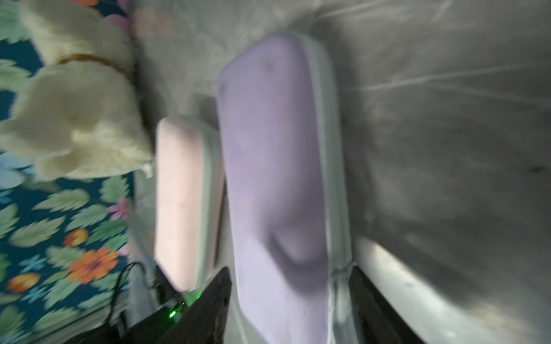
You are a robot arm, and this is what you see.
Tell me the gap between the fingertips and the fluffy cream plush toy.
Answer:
33.5cm.
